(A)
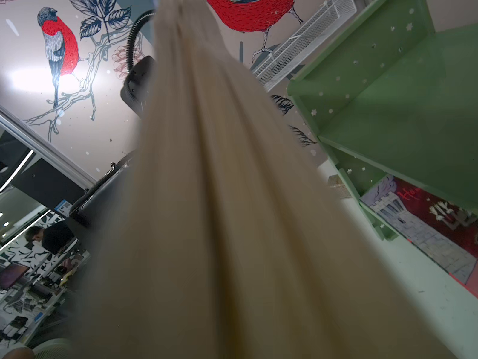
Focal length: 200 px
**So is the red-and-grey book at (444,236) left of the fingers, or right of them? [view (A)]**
Right

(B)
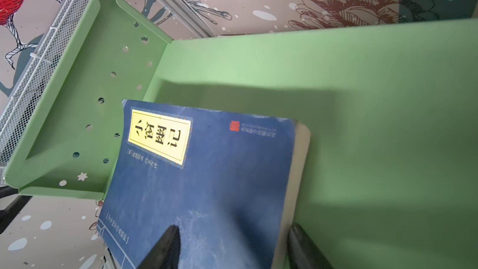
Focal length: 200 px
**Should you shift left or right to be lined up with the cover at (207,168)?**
Left

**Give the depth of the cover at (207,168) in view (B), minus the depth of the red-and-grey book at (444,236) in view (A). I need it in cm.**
-11.4 cm

